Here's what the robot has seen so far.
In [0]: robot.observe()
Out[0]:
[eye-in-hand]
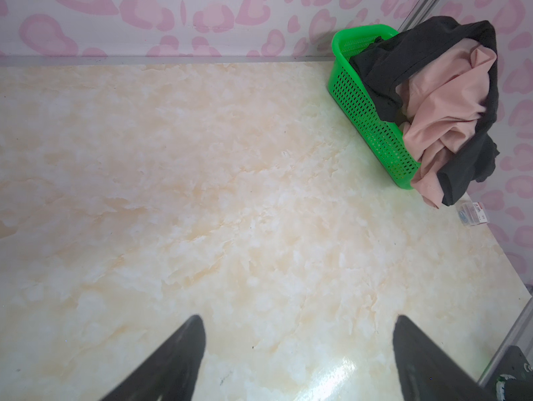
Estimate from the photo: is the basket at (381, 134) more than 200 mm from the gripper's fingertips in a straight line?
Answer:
yes
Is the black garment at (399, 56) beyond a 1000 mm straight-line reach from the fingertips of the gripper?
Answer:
no
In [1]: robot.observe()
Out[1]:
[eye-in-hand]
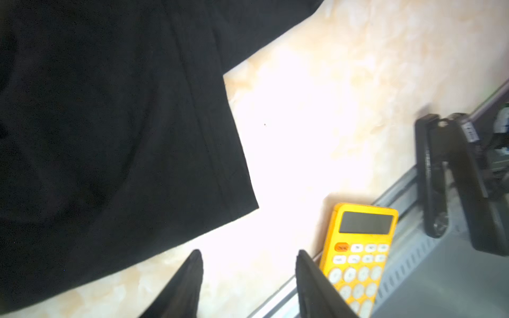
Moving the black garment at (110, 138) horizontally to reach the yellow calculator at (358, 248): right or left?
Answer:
right
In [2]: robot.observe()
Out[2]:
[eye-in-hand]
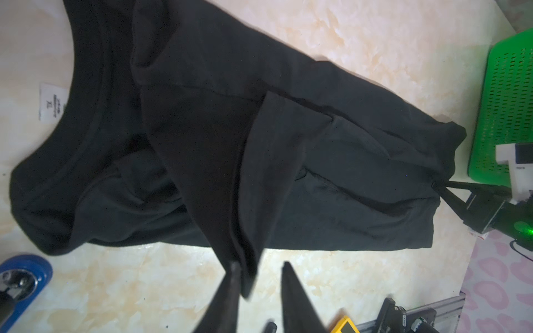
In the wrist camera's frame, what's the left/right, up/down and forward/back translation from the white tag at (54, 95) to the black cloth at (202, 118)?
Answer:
right 116 mm / down 12 mm / forward 28 mm
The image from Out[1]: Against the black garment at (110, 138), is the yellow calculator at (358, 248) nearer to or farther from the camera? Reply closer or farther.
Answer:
farther
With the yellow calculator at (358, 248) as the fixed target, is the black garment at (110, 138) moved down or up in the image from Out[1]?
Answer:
down
